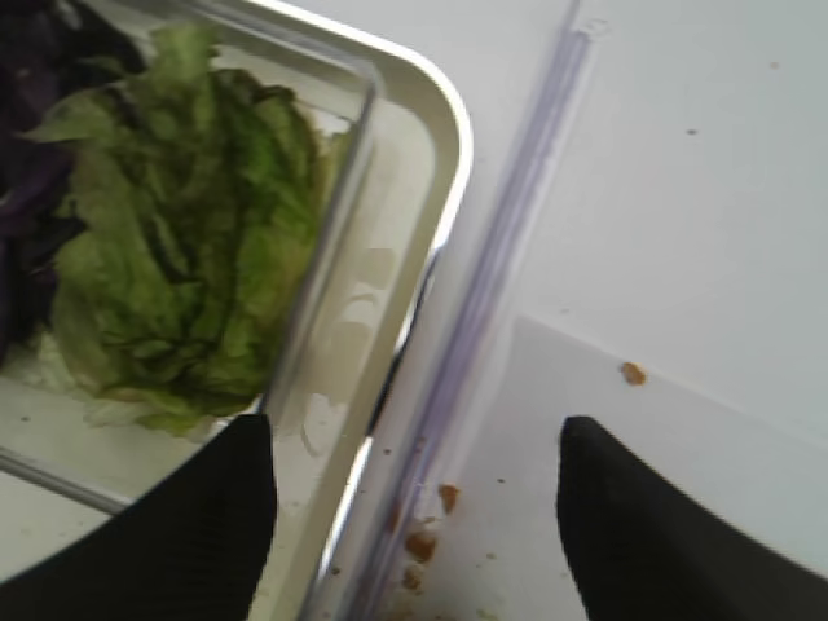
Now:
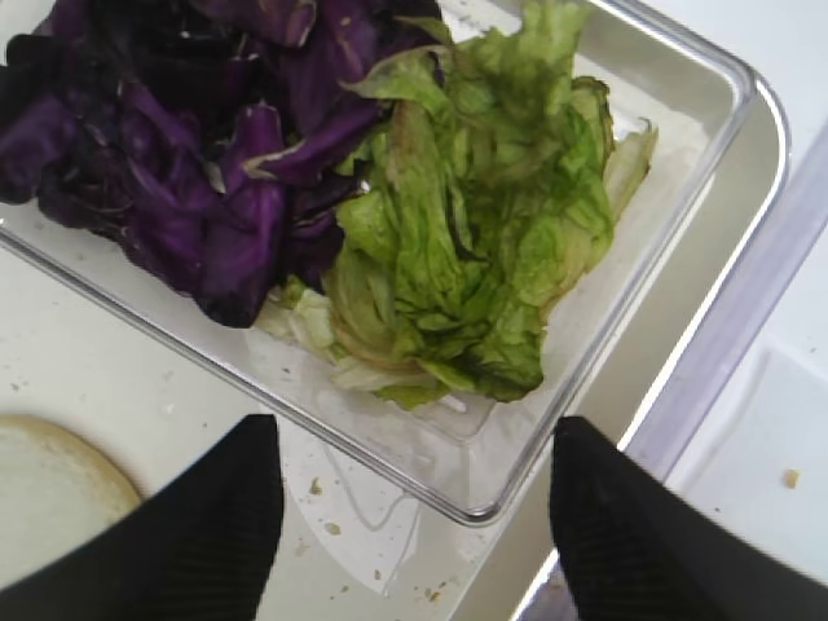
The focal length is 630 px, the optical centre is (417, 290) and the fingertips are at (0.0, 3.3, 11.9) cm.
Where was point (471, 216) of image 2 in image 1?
[183, 239]
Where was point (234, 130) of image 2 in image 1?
out of view
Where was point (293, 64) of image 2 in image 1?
out of view
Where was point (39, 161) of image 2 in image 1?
out of view
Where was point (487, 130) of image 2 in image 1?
[162, 155]
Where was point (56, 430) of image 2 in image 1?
out of view
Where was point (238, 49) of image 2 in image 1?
out of view
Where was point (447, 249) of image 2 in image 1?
[154, 275]
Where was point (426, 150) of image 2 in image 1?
[113, 183]
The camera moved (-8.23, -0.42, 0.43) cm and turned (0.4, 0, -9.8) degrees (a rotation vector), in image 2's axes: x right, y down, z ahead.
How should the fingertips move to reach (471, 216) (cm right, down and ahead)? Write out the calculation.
Match in image 1: (183, 239)
Lens distortion: small
Without the rotation = (183, 239) rotated by (-0.4, 0, 9.8) degrees = (195, 204)
Parallax in x = 195 − 471 = -276 px
Pixels from centre = 195 − 417 = -222 px
Depth = (focal length × move right − pixels from centre × move ahead) / parallax = (630 × (-8.23) − (-222) × 0.43) / (-276) = (-5184.9 − (-95.46)) / (-276) = -5089.44 / (-276) = 18.4 cm
Right of the camera = (x − centre x) × depth / focal length = (471 − 417) × 18.4 / 630 = 1.6 cm
Down from the camera = (y − centre y) × depth / focal length = (216 − 290) × 18.4 / 630 = -2.2 cm
From the fingertips = (right, down, depth) − fingertips = (1.6, -2.2, 18.4) − (0.0, 3.3, 11.9) = (1.6, -5.5, 6.5) cm
Is that point where the fingertips would close? no
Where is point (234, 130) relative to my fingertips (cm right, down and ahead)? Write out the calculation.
Match in image 1: out of view, so can't triangulate
Depth by eye ≈ 19.2 cm
Right of the camera = (x − centre x) × depth / focal length = (234 − 417) × 19.2 / 630 = -5.6 cm
Down from the camera = (y − centre y) × depth / focal length = (130 − 290) × 19.2 / 630 = -4.9 cm
From the fingertips = (right, down, depth) − fingertips = (-5.6, -4.9, 19.2) − (0.0, 3.3, 11.9) = (-5.6, -8.2, 7.3) cm
Is that point where the fingertips would close? no
